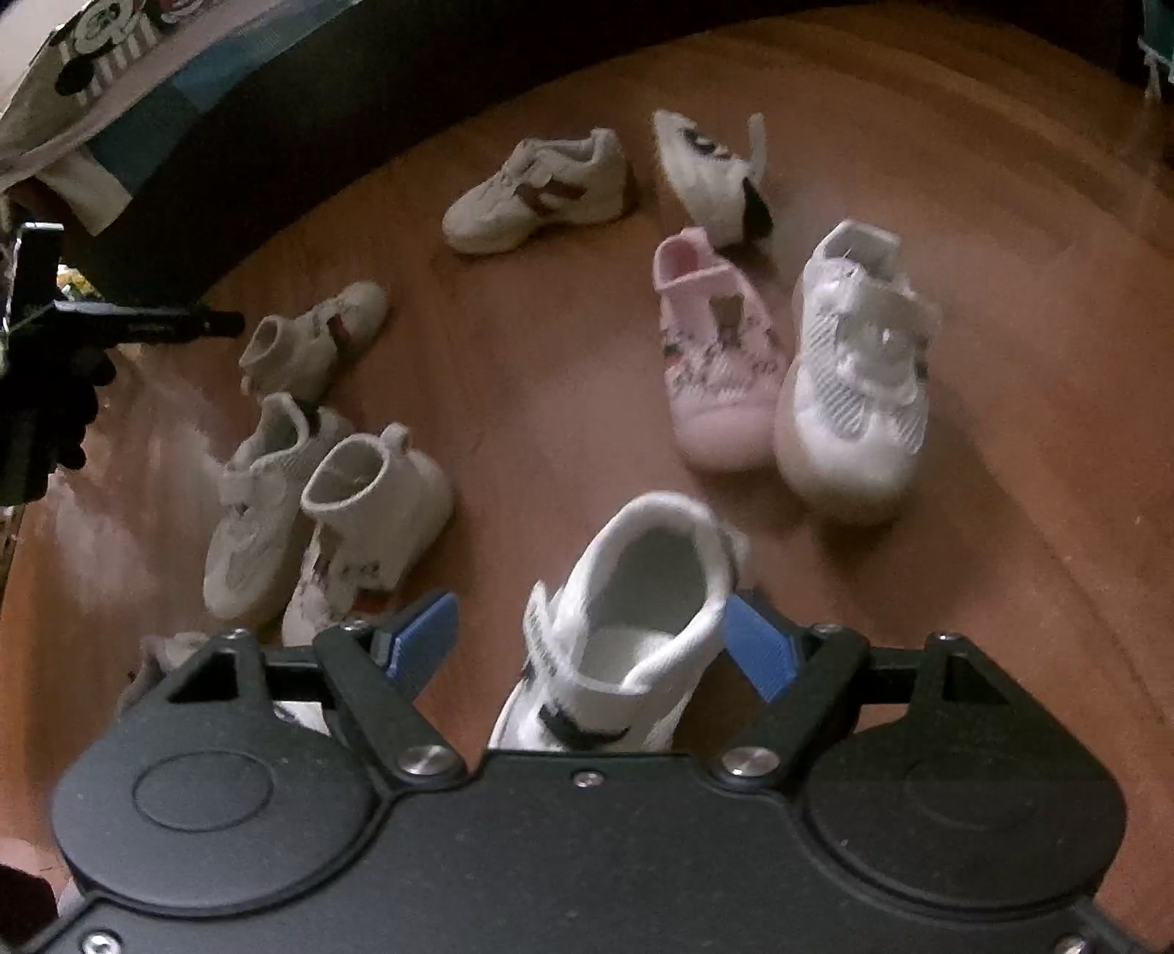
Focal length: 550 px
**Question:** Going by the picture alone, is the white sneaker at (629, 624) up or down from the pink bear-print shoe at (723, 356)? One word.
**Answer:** down

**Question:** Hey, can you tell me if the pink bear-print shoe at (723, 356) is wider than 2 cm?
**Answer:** yep

